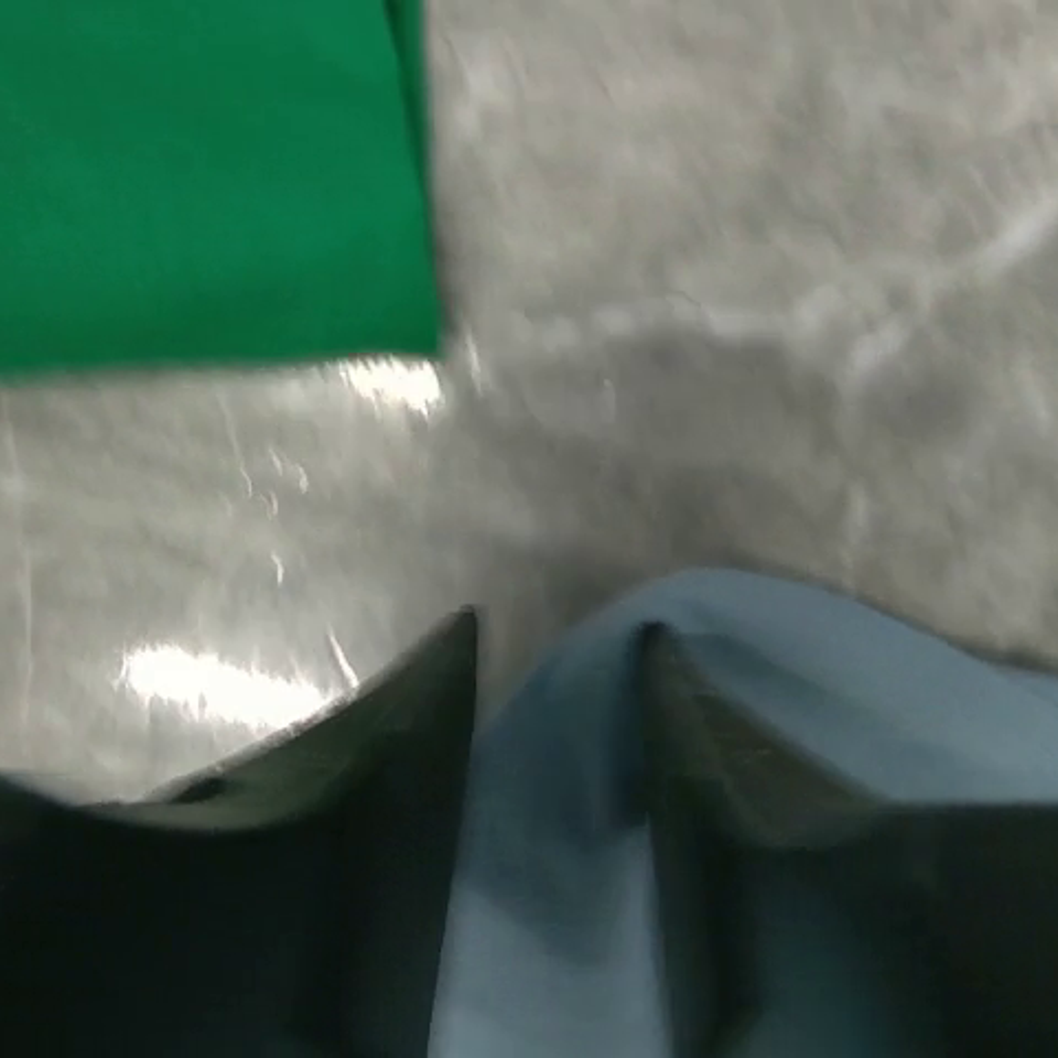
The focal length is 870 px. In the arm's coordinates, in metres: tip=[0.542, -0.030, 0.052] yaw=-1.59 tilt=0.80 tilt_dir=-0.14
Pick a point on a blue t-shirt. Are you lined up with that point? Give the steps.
Blue t-shirt: at (926, 717)
Where the gripper would land if lowered vertically: (544, 603)
Offset right in the image ≈ 0.083 m
Offset up in the image ≈ -0.025 m
Image right, in the arm's axes = (cos(yaw), sin(yaw)) = (cos(-1.59), sin(-1.59)) = (-0.019, -1.000)
Image up, in the arm's axes = (-sin(yaw), cos(yaw)) = (1.000, -0.019)
Move = offset right · image right + offset up · image up = 0.083 · (-0.019, -1.000) + (-0.025) · (1.000, -0.019) = (-0.027, -0.083) m
Goal = tip + move = (0.542, -0.030) + (-0.027, -0.083) = (0.515, -0.113) m
Distance to move = √((-0.027)² + (-0.083)²) = 0.087 m
Lined up (within 0.02 m)? 0.087 ≥ 0.02, so no
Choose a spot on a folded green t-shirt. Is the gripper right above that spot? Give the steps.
Folded green t-shirt: at (131, 177)
Where the gripper would land if lowered vertically: (544, 603)
Offset right in the image ≈ -0.069 m
Offset up in the image ≈ 0.075 m
Image right, in the arm's axes = (cos(yaw), sin(yaw)) = (cos(-1.59), sin(-1.59)) = (-0.019, -1.000)
Image up, in the arm's axes = (-sin(yaw), cos(yaw)) = (1.000, -0.019)
Move = offset right · image right + offset up · image up = -0.069 · (-0.019, -1.000) + 0.075 · (1.000, -0.019) = (0.076, 0.068) m
Goal = tip + move = (0.542, -0.030) + (0.076, 0.068) = (0.618, 0.038) m
Distance to move = √(0.076² + 0.068²) = 0.102 m
Lined up (within 0.02 m)? 0.102 ≥ 0.02, so no
